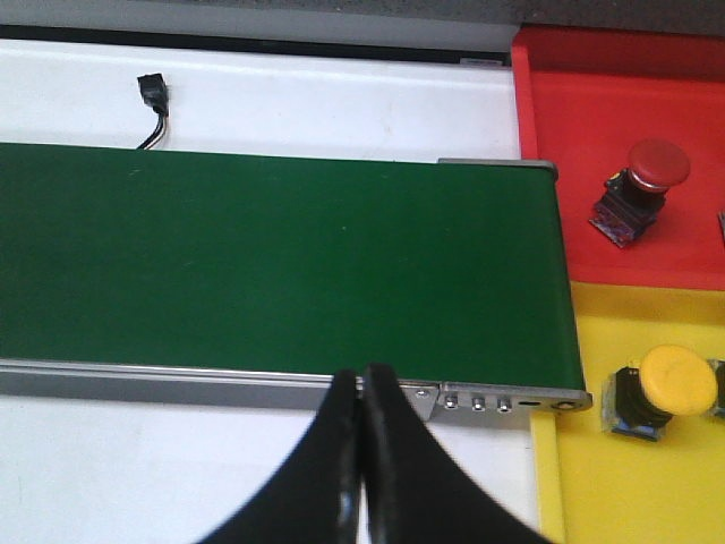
With the camera's leftward direction counted as positive, is the sideways correction the gripper needs to line up with the red button @ (658,163) negative or positive?
[A] negative
[B] positive
A
With pixel rows counted downward from the top edge, which has the smaller row number, the red button @ (658,163) or the yellow button @ (675,376)?
[A] the red button
[B] the yellow button
A
If y increases upward from the bottom of the image, is the y of the red button @ (658,163) minus the y of the yellow button @ (675,376) positive or negative?
[A] negative
[B] positive
B
